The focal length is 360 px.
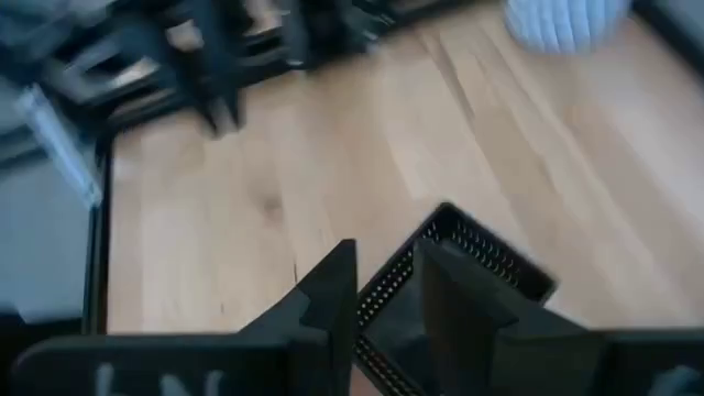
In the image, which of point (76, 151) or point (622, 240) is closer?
point (622, 240)

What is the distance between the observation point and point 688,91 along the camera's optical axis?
376mm

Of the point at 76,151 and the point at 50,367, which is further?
the point at 76,151

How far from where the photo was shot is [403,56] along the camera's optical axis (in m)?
0.470

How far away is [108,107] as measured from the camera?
52.4 cm

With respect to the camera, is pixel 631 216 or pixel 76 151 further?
pixel 76 151

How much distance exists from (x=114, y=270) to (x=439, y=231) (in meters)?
0.385

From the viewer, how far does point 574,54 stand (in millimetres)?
421

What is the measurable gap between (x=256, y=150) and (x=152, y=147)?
16.3cm

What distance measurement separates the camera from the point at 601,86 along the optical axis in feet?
1.307

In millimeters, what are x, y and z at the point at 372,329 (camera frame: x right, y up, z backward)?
(23, -125, -343)

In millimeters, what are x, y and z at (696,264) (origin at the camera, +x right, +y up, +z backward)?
(309, -58, -313)

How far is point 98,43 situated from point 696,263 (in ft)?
1.679

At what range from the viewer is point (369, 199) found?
399 millimetres

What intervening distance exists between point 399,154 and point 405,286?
15.2 cm

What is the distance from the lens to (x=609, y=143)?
371mm

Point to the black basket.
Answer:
(473, 259)

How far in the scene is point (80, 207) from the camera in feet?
1.623
